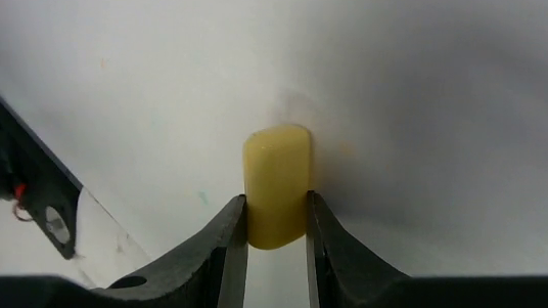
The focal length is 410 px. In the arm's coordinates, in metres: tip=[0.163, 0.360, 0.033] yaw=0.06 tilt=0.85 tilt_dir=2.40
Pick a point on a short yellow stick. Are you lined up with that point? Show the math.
Short yellow stick: pixel (275, 181)
Spot straight below the gripper: (278, 203)
Gap right in the image ≈ 0.007 m
Gap up in the image ≈ 0.014 m
Image right, in the arm's axes = (cos(yaw), sin(yaw)) = (cos(0.06), sin(0.06)) = (0.998, 0.060)
Image up, in the arm's axes = (-sin(yaw), cos(yaw)) = (-0.060, 0.998)
Move = gap right * image right + gap up * image up = 0.007 * (0.998, 0.060) + 0.014 * (-0.060, 0.998) = (0.006, 0.014) m
Goal = tip + move = (0.163, 0.360) + (0.006, 0.014) = (0.169, 0.374) m
Distance to move = sqrt(0.006^2 + 0.014^2) = 0.015 m
Lined up (within 0.02 m)? 0.015 < 0.02, so yes
